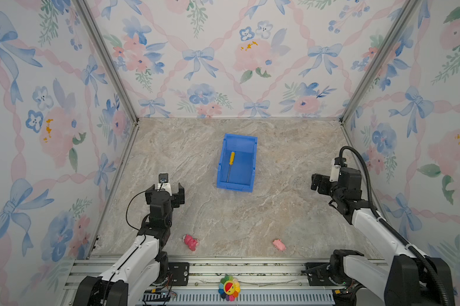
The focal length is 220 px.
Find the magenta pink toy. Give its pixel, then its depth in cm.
(192, 243), 79.1 cm
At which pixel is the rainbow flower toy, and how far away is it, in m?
(228, 283), 0.730 m
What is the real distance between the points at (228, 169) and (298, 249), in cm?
42.3
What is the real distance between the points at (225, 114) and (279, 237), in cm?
69.3
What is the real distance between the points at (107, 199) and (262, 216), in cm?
68.3
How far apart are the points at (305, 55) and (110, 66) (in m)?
0.866
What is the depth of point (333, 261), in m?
0.683
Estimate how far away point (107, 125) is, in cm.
101.1
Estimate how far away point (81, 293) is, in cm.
42.2
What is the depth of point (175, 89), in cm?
111.8
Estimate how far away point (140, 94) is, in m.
1.136
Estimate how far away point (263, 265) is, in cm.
78.3
